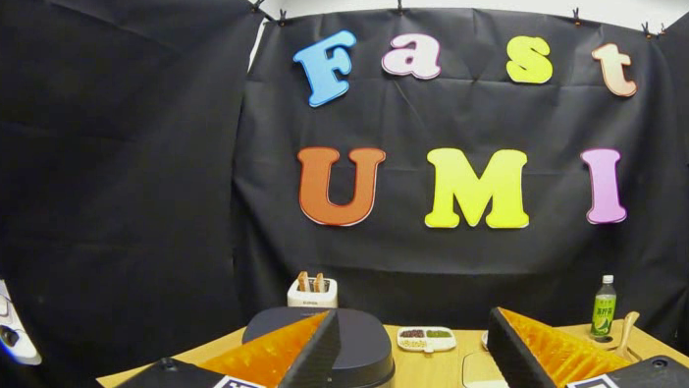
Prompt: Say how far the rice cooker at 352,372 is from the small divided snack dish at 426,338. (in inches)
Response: 20.9 in

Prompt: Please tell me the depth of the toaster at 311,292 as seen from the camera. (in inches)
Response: 33.1 in

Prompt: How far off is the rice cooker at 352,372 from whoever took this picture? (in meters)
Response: 0.341 m

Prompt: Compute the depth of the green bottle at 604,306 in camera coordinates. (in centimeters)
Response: 57.4 cm

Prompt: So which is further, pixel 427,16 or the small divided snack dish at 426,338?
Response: Pixel 427,16

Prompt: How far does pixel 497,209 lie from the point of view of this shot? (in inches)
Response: 38.2 in

